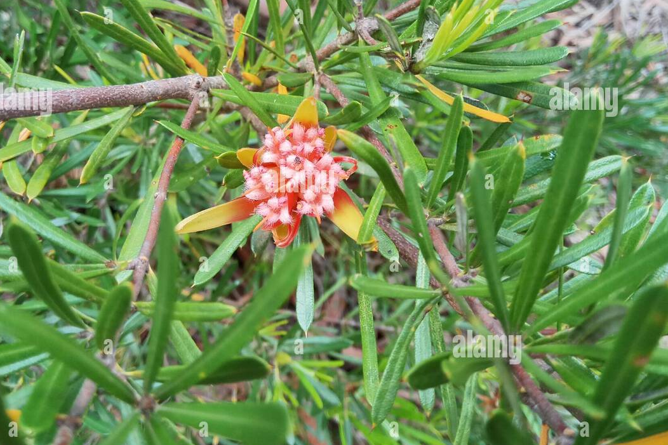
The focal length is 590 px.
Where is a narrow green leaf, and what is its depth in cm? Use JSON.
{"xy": [555, 209], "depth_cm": 11.7}
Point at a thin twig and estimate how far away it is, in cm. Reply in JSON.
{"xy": [49, 101], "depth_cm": 16.2}
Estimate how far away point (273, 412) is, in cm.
10.4
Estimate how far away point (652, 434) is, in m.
0.119
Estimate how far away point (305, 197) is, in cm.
15.6
